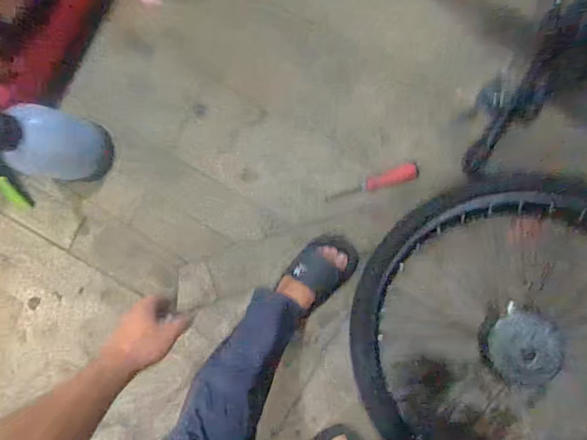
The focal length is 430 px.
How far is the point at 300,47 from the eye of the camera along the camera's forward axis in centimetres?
91.5

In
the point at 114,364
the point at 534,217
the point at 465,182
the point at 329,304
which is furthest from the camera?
the point at 329,304

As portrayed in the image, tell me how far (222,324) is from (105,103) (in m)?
0.569

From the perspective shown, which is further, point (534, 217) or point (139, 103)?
point (139, 103)

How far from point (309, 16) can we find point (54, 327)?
91.2cm

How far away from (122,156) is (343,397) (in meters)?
0.733

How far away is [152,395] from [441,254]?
72.4 centimetres

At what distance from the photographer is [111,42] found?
38.89 inches

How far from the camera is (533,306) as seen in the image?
758 millimetres

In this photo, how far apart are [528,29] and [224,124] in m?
0.655

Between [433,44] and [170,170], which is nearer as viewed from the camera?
[433,44]

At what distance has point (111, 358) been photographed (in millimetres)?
447

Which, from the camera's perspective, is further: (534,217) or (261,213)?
(261,213)

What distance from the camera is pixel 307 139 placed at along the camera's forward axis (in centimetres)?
92.7

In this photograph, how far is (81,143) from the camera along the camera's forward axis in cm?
98.8

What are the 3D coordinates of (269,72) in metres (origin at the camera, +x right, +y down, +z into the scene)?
(-0.051, -0.319, 0.925)

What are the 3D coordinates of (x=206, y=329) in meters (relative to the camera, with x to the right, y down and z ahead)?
(-0.194, 0.244, 0.959)

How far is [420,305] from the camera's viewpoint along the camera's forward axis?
0.923 m

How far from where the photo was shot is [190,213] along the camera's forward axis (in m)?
0.988

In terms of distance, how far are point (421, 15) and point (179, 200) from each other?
0.656m

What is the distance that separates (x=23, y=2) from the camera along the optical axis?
0.964 metres

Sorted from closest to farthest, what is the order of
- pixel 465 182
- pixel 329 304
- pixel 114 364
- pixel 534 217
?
pixel 114 364 < pixel 534 217 < pixel 465 182 < pixel 329 304

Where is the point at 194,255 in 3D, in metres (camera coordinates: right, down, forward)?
(-0.225, 0.080, 0.980)
